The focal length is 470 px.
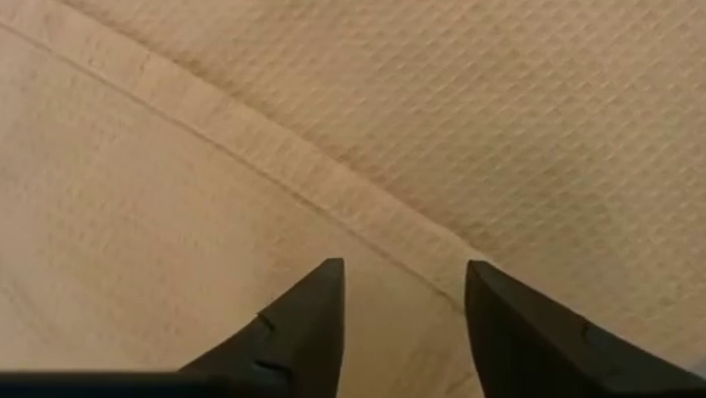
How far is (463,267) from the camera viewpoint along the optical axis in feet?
0.393

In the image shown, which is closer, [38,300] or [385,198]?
[385,198]

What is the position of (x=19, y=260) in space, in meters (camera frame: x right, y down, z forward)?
(-0.101, 0.019, 0.143)

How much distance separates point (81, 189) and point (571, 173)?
134 millimetres

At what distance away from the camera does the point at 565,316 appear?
0.076m

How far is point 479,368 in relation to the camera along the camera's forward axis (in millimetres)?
94

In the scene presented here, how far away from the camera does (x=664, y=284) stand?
0.112m

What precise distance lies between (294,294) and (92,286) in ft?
0.288

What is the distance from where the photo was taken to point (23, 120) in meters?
0.137

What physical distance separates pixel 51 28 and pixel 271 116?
0.068m

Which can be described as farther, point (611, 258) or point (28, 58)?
point (28, 58)

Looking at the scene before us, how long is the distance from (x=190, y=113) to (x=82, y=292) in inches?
2.52

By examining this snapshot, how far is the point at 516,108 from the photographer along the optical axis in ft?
0.371

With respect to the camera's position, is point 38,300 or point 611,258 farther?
point 38,300

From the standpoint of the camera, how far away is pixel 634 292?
0.114 m

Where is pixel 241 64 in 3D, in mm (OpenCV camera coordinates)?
(-29, -36, 124)

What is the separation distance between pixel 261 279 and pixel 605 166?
0.306 ft

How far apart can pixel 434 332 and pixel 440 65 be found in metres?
0.069

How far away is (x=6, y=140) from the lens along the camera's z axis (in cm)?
13.9

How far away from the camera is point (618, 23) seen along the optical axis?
4.21 inches

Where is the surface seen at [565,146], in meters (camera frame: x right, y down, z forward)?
(0.052, -0.013, 0.112)
